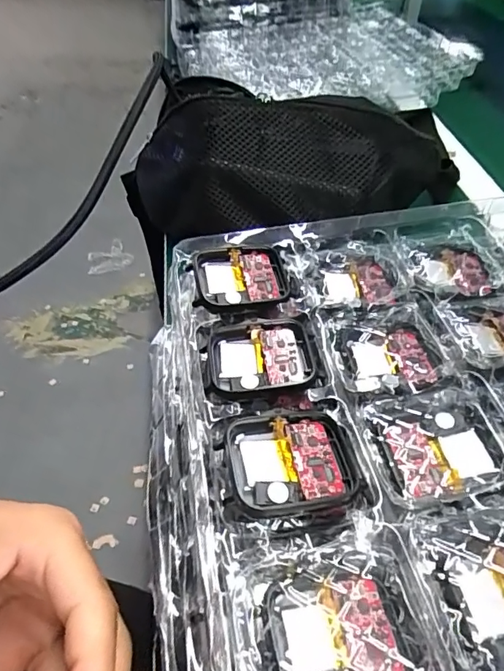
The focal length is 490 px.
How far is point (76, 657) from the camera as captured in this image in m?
0.158

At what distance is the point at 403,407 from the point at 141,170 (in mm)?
348

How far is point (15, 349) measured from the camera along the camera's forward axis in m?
1.245

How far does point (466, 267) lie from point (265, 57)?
0.500 metres

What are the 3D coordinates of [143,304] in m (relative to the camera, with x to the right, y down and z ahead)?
(-0.302, -0.087, 1.359)

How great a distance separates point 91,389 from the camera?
1186 mm

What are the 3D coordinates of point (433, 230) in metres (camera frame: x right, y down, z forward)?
(0.101, -0.058, 0.269)

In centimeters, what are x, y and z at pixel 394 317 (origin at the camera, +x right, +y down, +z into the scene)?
(6.7, -0.9, 23.0)

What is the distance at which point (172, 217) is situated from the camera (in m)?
0.414

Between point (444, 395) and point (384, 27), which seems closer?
point (444, 395)

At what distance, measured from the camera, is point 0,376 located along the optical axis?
1.175 m

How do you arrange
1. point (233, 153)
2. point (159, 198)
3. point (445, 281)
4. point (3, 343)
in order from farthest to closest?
1. point (3, 343)
2. point (159, 198)
3. point (233, 153)
4. point (445, 281)

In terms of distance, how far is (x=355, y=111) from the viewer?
0.397m

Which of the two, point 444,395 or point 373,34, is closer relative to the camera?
point 444,395

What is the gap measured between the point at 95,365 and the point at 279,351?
1103mm

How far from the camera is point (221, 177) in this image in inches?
14.77

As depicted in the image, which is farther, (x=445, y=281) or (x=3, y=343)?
(x=3, y=343)

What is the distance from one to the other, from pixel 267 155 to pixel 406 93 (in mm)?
310

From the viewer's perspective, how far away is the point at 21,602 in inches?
7.96

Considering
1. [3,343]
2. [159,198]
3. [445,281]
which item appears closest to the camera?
[445,281]

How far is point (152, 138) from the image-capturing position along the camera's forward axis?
443 mm

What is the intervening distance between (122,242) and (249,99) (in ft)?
3.950

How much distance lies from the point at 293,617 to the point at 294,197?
304mm
